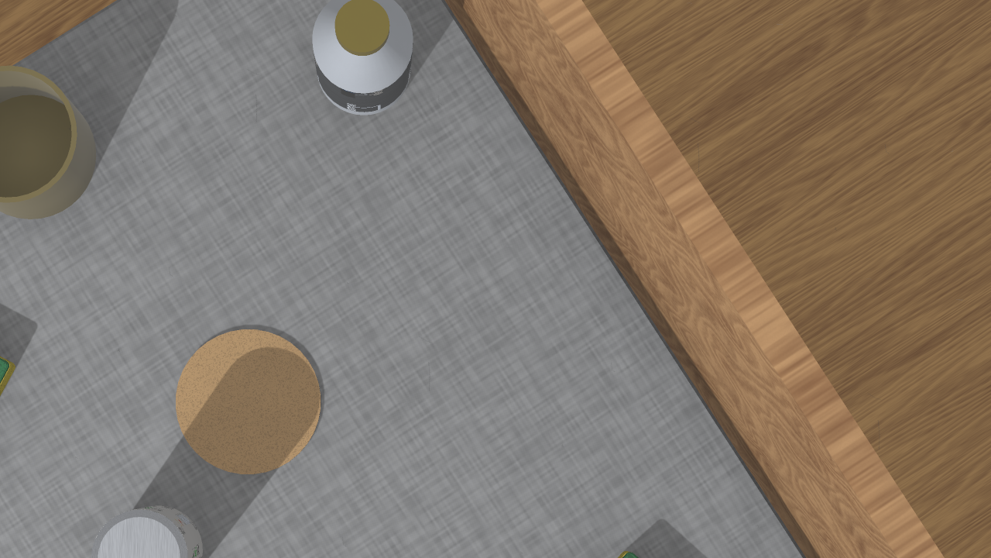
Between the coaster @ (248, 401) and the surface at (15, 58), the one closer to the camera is the coaster @ (248, 401).
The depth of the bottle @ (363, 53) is one hundred forty-eight centimetres.
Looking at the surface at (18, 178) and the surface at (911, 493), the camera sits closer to the surface at (18, 178).
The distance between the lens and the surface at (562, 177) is one hundred seventy-one centimetres.
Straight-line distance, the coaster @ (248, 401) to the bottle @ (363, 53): twenty-five centimetres.
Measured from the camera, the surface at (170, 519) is one hundred fifty centimetres away.
